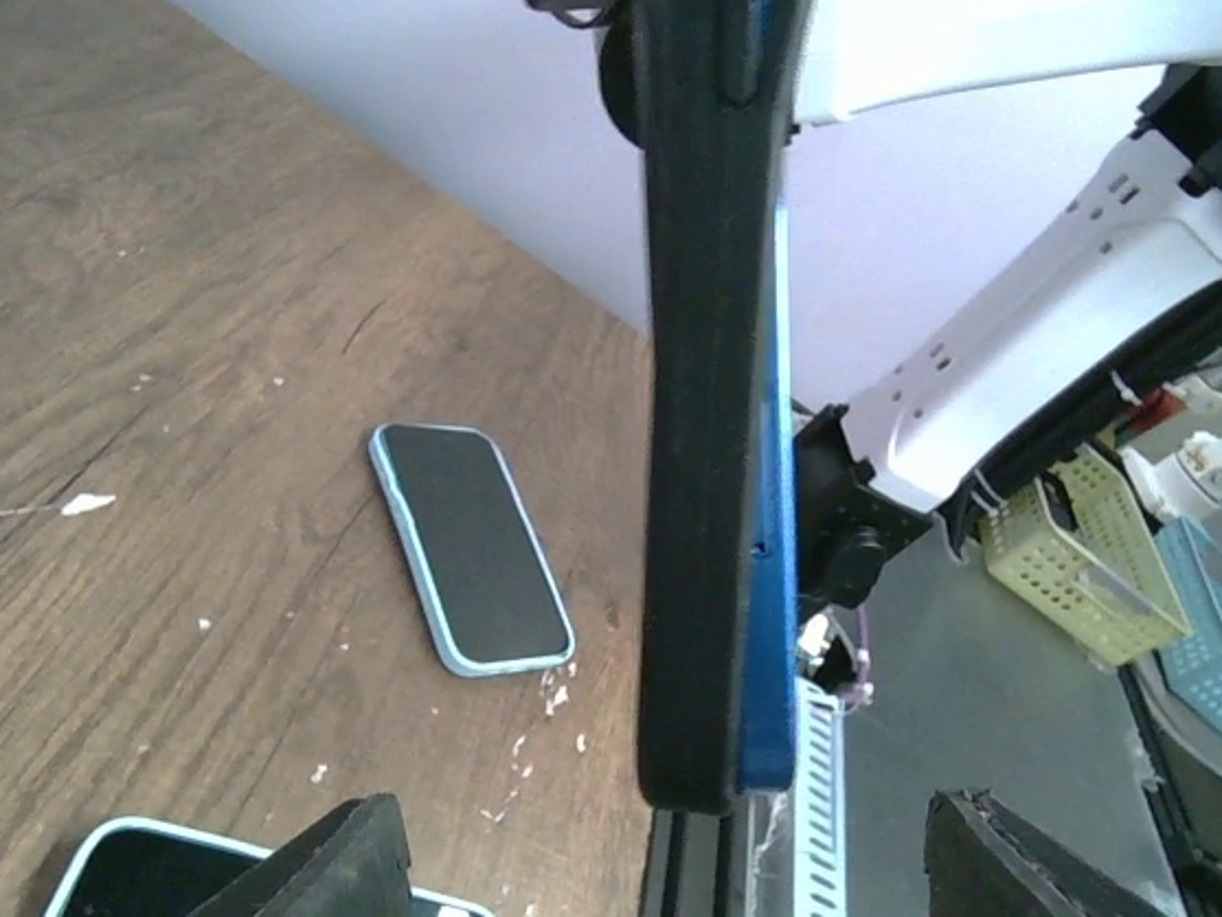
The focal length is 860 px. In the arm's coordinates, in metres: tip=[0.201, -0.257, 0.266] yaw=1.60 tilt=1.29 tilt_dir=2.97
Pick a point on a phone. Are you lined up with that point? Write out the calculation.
Phone: at (499, 619)
Going straight down, the gripper lands: below the image
Error right in the image ≈ 0.068 m
Error up in the image ≈ 0.236 m
Image right, in the arm's axes = (cos(yaw), sin(yaw)) = (cos(1.60), sin(1.60)) = (-0.029, 1.000)
Image up, in the arm's axes = (-sin(yaw), cos(yaw)) = (-1.000, -0.029)
Move = error right × image right + error up × image up = 0.068 × (-0.029, 1.000) + 0.236 × (-1.000, -0.029) = (-0.238, 0.061) m
Target = tip + move = (0.201, -0.257) + (-0.238, 0.061) = (-0.037, -0.196) m
Distance to move = √((-0.238)² + 0.061²) = 0.246 m
Lined up (within 0.02 m)? 0.246 ≥ 0.02, so no
